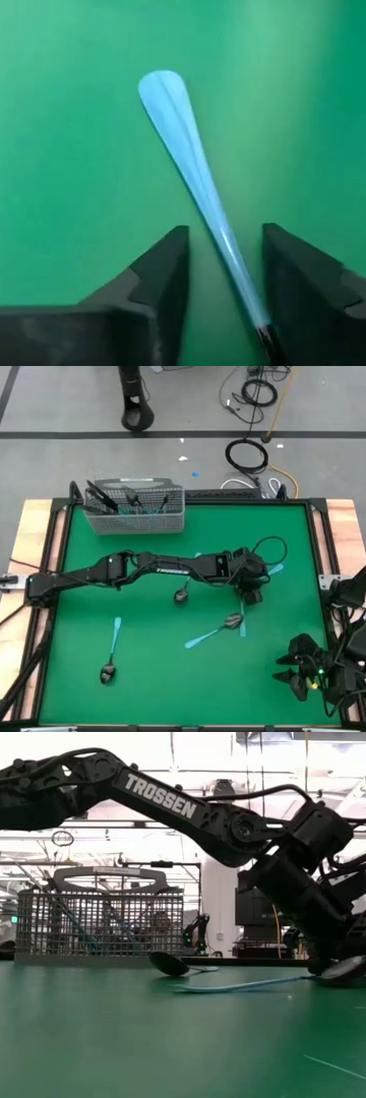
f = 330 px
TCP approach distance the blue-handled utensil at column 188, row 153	1.1 cm.
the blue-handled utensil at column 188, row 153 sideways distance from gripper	Left by 1.4 cm.
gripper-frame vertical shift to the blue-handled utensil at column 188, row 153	Up by 2.8 cm.
